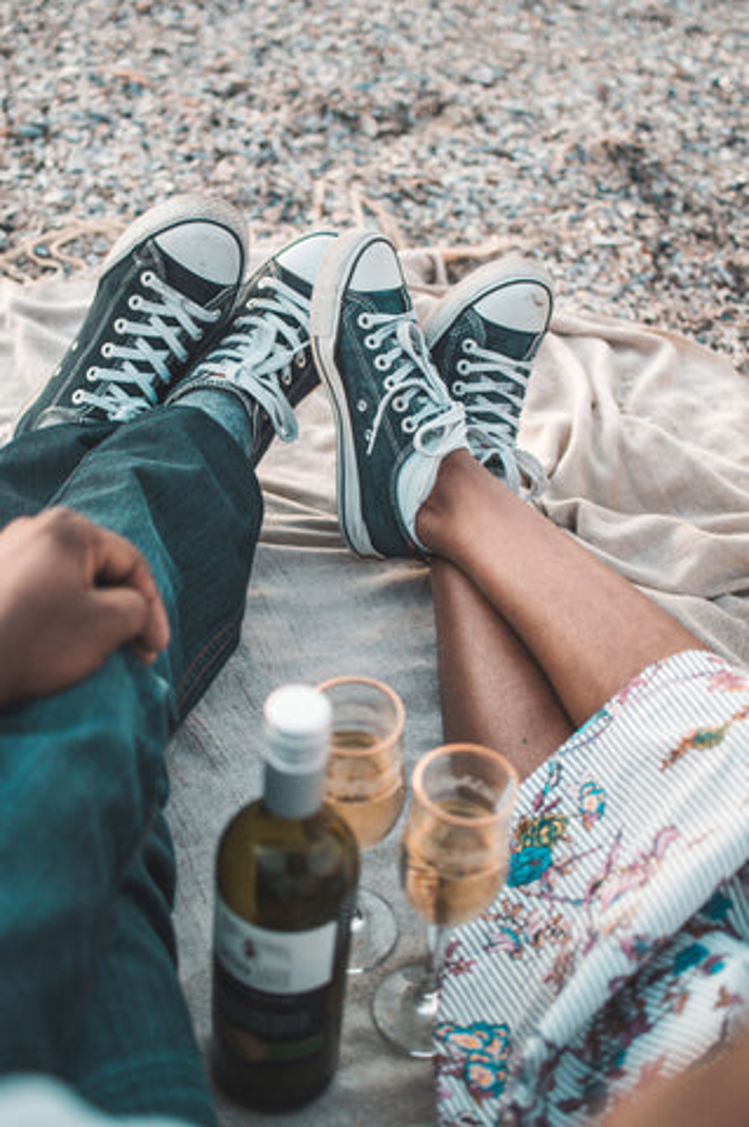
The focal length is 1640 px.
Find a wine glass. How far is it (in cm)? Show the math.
Location: (447, 874)
Edges: (402, 1050), (480, 745)
Span in the image = √((480 - 402)² + (1050 - 745)²) = 315 px
True span ≈ 19.0 cm
Distance = focal length × true span / span in the image = 1640 × 19.0 / 315 = 98.9 cm
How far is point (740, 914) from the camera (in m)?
1.01
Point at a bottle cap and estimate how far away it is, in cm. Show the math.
Location: (297, 729)
Edges: (297, 686), (297, 771)
Span in the image = 771 - 686 = 85 px
True span ≈ 4.6 cm
Distance = focal length × true span / span in the image = 1640 × 4.6 / 85 = 88.8 cm
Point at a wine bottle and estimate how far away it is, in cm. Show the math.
Location: (282, 921)
Edges: (268, 1109), (301, 686)
Span in the image = √((301 - 268)² + (1109 - 686)²) = 424 px
True span ≈ 24.6 cm
Distance = focal length × true span / span in the image = 1640 × 24.6 / 424 = 95.2 cm
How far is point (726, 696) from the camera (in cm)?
109.9
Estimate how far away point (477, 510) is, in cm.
143.2
